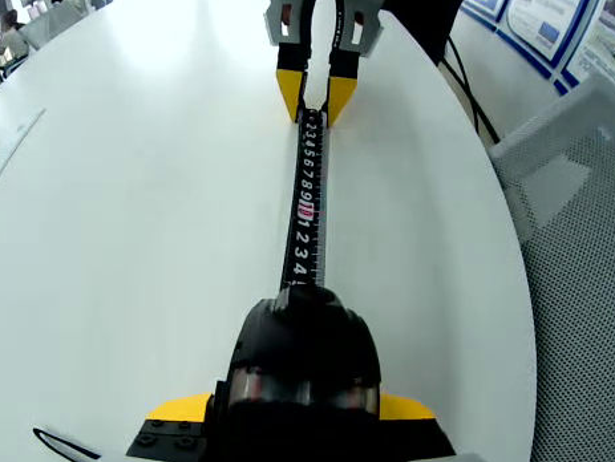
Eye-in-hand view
Prompt: The black tape measure case at (295, 377) and the black blade at (306, 205): which of them is farther from the lens? Reply in plain English.
Response: Probably the black blade.

Prompt: Could you estimate how far the point at (504, 379) is from the camera? I need it in cm. Reply in plain English.
Response: 13.8cm.

Prompt: Determine the distance from the point at (492, 215) to the black tape measure case at (295, 377). I need it in cm. Reply in plain English.
Response: The distance is about 22.8cm.

Prompt: Which is the far one, the point at (295, 248) or the point at (365, 226)? Reply in plain English.
Response: The point at (365, 226) is more distant.

